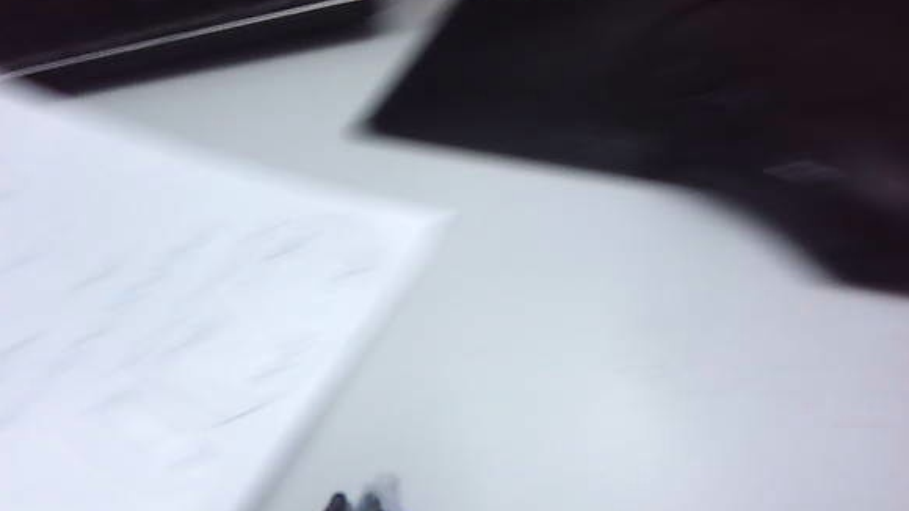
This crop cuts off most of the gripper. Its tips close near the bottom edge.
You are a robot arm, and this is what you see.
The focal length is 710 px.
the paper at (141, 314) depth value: 275 millimetres
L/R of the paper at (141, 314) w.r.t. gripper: Left
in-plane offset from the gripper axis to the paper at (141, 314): 102 millimetres to the left; 91 millimetres down
